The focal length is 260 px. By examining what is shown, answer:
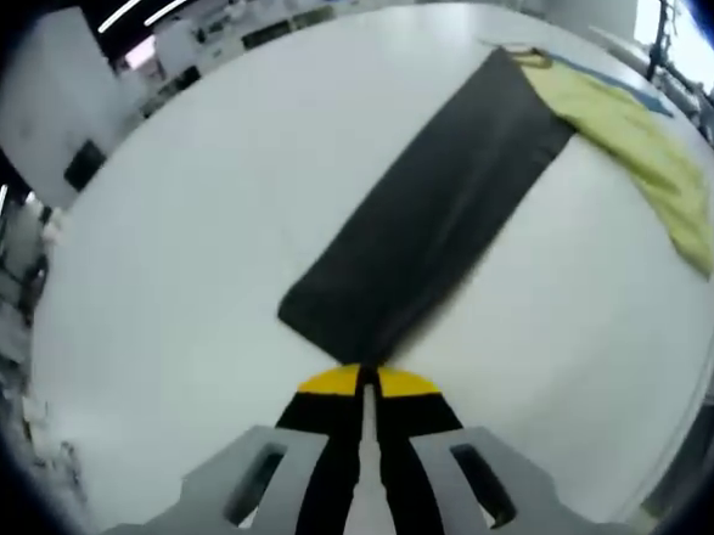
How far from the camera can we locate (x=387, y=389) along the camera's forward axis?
0.295 feet

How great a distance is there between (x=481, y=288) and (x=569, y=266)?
67 millimetres

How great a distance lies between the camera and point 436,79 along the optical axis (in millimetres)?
238

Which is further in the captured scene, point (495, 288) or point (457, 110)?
point (457, 110)

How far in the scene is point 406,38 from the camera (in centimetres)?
33.6

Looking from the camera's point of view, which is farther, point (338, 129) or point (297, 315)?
point (338, 129)

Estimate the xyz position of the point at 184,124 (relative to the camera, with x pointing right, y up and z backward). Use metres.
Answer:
(-0.328, 0.263, -0.348)

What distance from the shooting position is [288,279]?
15.8cm

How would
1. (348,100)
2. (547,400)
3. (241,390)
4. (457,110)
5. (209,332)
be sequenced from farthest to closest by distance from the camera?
(348,100), (457,110), (209,332), (241,390), (547,400)

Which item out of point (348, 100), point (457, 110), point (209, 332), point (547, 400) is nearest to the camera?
point (547, 400)

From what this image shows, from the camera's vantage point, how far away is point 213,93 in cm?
39.2

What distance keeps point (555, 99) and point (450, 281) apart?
0.283 meters

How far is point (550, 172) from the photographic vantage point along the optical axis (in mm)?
154

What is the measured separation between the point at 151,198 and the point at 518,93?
0.475m

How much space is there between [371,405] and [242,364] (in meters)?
0.081

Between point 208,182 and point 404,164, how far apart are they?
19.7 centimetres

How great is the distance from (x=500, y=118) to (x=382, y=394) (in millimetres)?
242

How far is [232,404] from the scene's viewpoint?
129 mm

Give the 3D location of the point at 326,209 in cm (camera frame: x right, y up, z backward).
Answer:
(-2.1, 4.0, -17.6)

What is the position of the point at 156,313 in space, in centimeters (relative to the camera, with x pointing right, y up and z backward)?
(-17.4, -4.1, -17.1)

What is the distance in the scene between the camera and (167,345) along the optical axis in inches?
6.14

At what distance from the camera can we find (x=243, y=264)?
0.171 metres

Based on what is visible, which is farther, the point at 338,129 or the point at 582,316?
the point at 338,129
